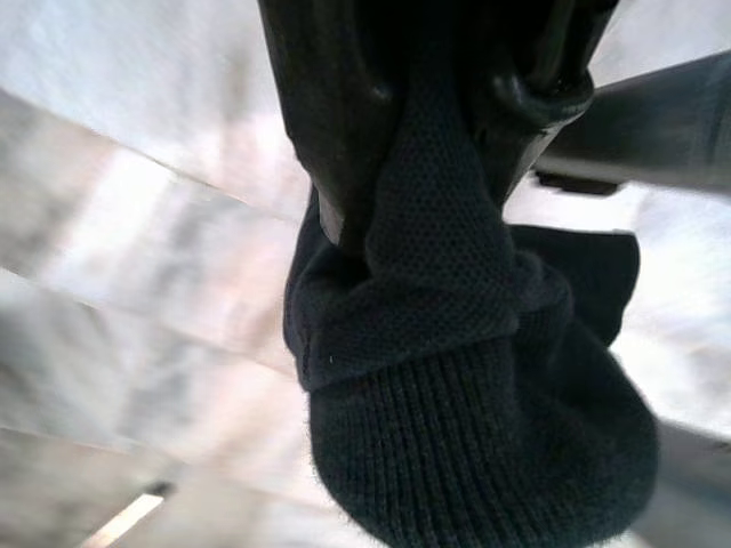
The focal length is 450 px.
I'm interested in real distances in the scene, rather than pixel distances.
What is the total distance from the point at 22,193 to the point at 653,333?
1.163 meters

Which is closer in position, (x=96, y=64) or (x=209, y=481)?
(x=96, y=64)

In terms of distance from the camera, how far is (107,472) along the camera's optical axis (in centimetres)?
89.9

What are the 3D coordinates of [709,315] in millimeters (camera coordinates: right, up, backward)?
(624, -62, -833)

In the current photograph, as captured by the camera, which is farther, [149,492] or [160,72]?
[149,492]

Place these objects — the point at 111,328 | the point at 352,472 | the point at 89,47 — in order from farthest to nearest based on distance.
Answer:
the point at 111,328, the point at 89,47, the point at 352,472

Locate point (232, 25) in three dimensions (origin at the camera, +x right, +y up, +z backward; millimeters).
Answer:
(-212, 402, -718)

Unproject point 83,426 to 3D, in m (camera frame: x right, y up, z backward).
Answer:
(-0.547, -0.280, -0.881)

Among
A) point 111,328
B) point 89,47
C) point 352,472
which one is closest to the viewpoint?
point 352,472

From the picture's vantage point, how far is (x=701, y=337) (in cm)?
84.2

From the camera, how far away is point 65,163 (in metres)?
0.786

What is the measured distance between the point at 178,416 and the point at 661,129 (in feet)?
2.870

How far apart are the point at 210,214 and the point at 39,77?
0.351 m

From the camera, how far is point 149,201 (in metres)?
0.785

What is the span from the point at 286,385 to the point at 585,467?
32.64 inches

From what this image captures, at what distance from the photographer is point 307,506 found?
90.6 centimetres

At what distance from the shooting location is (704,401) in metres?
0.869

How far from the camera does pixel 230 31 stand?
71.9 centimetres

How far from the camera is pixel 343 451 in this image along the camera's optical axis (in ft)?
0.205

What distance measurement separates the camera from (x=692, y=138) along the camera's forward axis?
23.5 cm

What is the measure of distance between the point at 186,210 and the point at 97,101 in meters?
0.224
